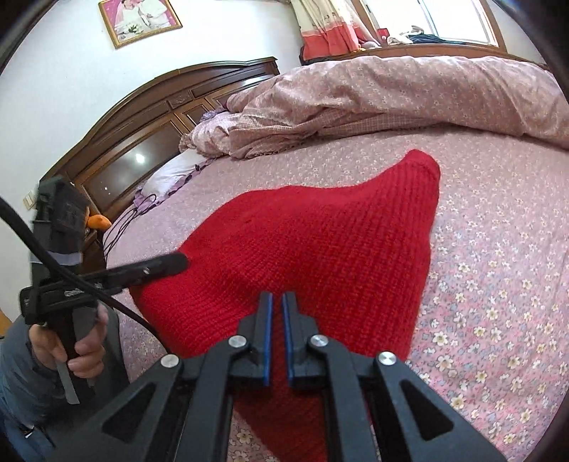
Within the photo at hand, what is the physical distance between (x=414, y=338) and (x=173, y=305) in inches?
6.69

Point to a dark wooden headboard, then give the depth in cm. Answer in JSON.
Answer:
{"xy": [149, 117], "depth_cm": 103.6}

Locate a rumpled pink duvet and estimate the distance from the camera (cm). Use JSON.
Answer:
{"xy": [391, 92], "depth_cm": 31.5}

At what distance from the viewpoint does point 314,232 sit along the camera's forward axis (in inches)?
5.25

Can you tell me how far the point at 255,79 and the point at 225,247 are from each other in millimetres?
1925

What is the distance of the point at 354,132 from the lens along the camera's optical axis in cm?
42.6

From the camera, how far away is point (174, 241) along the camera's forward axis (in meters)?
0.409

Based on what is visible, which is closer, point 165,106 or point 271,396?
point 271,396

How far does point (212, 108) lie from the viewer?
4.137ft

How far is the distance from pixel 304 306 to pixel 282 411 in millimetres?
55

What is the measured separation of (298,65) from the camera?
5.878ft

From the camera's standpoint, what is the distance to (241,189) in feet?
1.526

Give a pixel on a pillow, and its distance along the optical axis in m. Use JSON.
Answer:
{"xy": [170, 173], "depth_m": 0.853}

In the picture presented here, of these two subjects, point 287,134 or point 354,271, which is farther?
point 287,134

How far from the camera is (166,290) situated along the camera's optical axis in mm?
147

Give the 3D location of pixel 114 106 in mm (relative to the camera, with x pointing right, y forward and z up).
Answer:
(-976, 853, 829)

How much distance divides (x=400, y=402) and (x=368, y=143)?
442mm

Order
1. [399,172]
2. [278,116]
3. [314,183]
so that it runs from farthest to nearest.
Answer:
[278,116], [314,183], [399,172]

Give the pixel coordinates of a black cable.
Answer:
(72, 281)

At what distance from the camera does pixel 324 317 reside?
4.01 inches

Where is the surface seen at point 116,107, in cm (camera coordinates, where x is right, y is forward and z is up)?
(-96.5, 86.1, 82.7)
